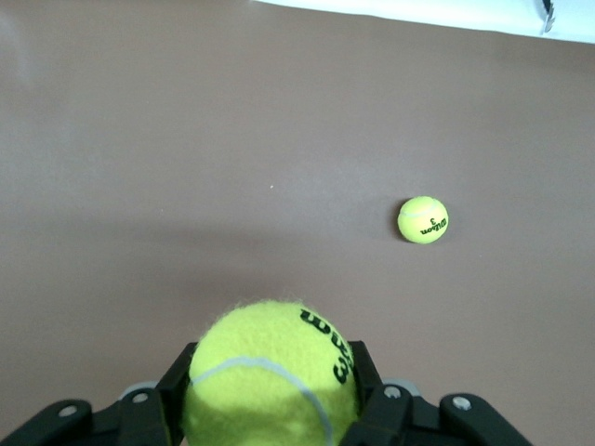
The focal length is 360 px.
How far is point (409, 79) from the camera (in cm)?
54.5
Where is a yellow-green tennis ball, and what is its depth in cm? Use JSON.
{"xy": [422, 220], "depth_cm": 49.5}
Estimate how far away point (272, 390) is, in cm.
12.1
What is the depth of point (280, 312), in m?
0.145
